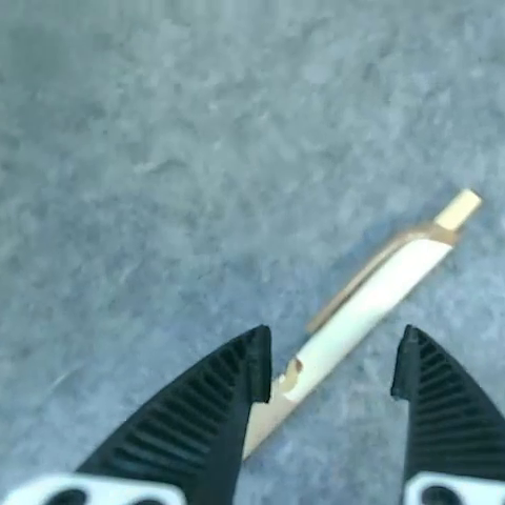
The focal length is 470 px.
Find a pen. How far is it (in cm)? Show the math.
Position in the image: (379, 295)
Edge pixels: (332, 299), (367, 334)
Size in pixels = sqrt((367 - 332)**2 + (334 - 299)**2) = 49 px
Real size ~ 1.4 cm
Distance = focal length * real size / size in pixels = 470 * 1.4 / 49 = 13.4 cm
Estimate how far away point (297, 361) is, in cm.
14.3
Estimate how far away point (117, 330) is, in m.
0.16
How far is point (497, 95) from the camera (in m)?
0.12
